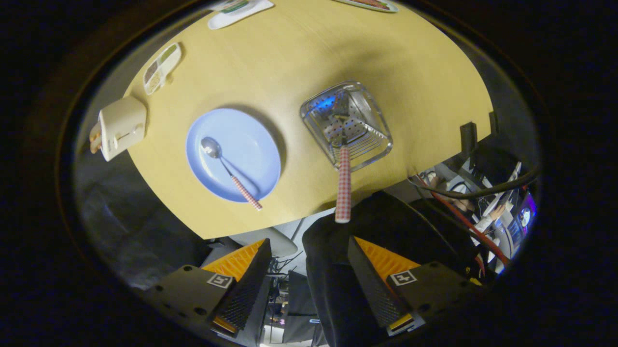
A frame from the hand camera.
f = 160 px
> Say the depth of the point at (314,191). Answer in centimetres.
Somewhere near 31.5 centimetres.
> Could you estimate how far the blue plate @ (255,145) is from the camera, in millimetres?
Roughly 259 millimetres.
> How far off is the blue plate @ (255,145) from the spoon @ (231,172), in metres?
Just about 0.091 metres.
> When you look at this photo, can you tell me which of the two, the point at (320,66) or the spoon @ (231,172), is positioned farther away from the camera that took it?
It's the spoon @ (231,172).
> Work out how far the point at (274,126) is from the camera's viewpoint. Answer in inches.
Its depth is about 9.6 inches.
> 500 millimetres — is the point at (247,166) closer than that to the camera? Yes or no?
yes
